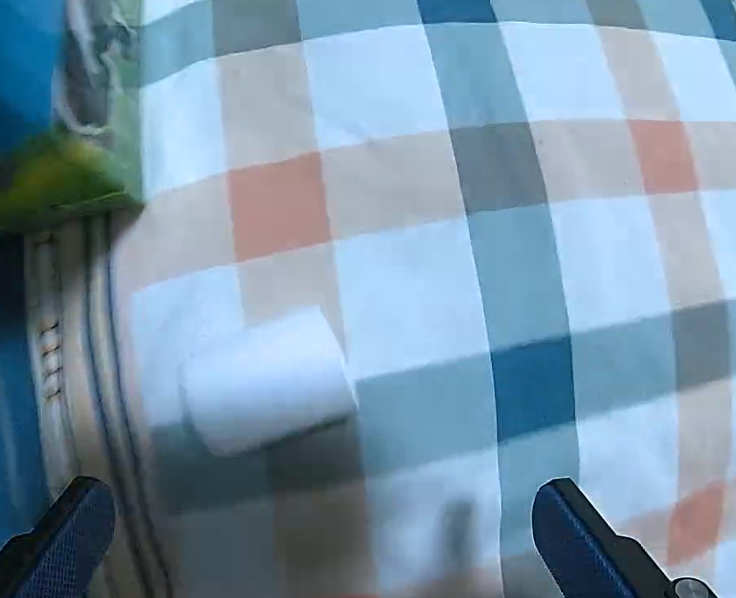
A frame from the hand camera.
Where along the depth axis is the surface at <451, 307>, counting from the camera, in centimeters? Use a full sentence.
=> The camera is separated from the surface at <451, 307> by 15.4 centimeters.
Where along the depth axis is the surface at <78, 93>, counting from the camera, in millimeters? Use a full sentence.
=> The surface at <78, 93> has a depth from the camera of 97 millimeters.
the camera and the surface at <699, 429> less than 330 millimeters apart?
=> yes
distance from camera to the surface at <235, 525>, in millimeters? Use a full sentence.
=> The surface at <235, 525> lies at roughly 143 millimeters from the camera.
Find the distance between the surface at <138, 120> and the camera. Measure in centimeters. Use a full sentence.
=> The depth of the surface at <138, 120> is 14.6 centimeters.
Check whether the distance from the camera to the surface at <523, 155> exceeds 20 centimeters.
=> no
